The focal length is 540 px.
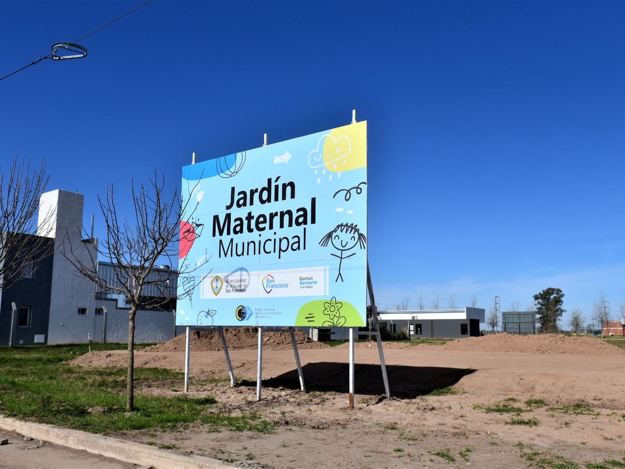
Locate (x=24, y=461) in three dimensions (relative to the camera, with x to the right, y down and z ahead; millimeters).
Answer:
(-3671, 2896, 6964)

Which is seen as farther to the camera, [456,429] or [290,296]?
[290,296]

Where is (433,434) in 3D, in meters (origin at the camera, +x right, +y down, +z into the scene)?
(1.98, 3.28, 8.81)

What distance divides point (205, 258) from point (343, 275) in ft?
14.7

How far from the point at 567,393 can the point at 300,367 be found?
6576 mm

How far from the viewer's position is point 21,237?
18950mm

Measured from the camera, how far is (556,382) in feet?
45.0

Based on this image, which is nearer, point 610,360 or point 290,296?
point 290,296

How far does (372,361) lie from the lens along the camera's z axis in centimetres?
2163

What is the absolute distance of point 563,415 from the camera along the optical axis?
1072 cm

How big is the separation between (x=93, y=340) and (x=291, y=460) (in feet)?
120

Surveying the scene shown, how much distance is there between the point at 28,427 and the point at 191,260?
642 cm

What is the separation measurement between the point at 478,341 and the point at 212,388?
21110mm

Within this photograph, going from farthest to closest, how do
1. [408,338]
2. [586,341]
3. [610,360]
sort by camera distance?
[408,338]
[586,341]
[610,360]

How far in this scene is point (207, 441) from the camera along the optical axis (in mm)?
7832

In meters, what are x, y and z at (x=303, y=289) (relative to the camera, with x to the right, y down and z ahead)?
(-0.19, 1.22, 12.04)

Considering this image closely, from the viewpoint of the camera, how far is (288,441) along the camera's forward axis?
26.4 ft

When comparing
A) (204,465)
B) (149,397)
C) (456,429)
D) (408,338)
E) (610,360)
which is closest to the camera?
(204,465)

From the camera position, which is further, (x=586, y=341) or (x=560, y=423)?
(x=586, y=341)

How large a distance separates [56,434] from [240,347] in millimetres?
26074

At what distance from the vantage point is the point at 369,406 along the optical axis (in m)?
11.6

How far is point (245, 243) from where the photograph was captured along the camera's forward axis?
13.4m

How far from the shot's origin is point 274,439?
26.6 feet
